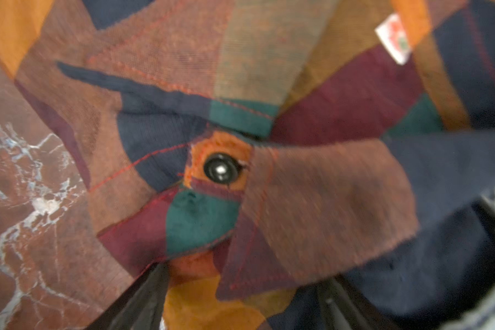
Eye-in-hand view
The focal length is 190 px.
distance left right from fingers to the shirt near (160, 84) in millimeters? Return JSON. Use signs: + is right.
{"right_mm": -30}

Up or down from the gripper's aim in the wrist cam: how far to the shirt in millimeters? Return JSON. Use signs: + is down.
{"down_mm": -81}

